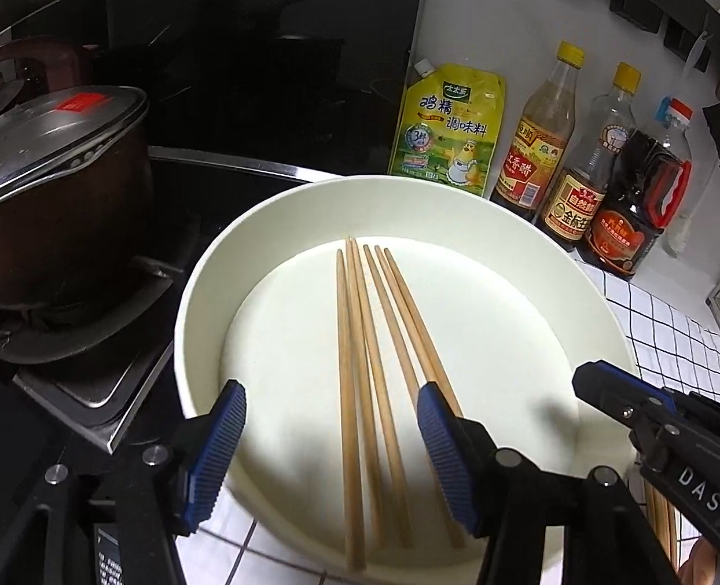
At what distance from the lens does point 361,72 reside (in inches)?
13.00

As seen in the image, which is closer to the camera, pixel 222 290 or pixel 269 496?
pixel 269 496

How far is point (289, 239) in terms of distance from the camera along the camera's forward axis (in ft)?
0.887

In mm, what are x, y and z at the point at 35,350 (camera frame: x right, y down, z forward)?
(-216, 39, 160)

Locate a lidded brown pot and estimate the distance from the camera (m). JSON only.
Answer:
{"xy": [38, 199], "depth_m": 0.124}

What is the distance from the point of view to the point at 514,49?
33.2 centimetres

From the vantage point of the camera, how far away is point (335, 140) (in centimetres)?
39.3

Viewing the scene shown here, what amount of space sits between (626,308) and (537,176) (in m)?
0.193

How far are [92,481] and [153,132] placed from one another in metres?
0.526

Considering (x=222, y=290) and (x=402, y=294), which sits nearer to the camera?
(x=222, y=290)

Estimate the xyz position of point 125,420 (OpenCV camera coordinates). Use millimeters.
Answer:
(-155, 87, 188)

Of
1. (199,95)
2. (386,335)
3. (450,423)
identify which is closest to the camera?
(450,423)

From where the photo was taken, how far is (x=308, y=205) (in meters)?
0.267

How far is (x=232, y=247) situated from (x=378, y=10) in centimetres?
28.5

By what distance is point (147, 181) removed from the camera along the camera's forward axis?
0.733ft

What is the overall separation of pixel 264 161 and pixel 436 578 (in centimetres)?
46.0

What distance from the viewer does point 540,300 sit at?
0.285m

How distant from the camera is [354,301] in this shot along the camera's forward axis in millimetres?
256
